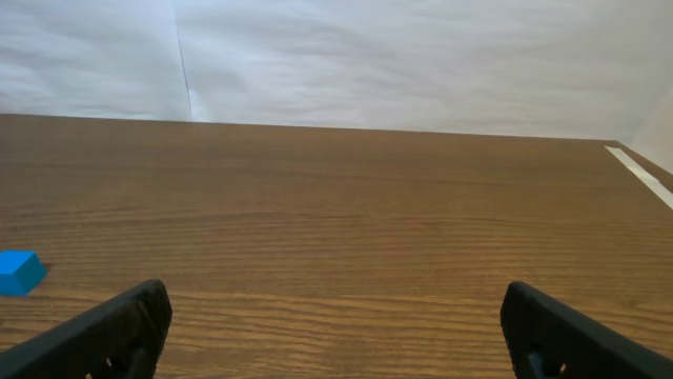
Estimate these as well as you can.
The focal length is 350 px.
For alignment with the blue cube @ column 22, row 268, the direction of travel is left.
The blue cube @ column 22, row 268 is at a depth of 11.4 in.
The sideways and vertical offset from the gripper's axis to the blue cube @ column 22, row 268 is 10.5 in left and 4.7 in down.
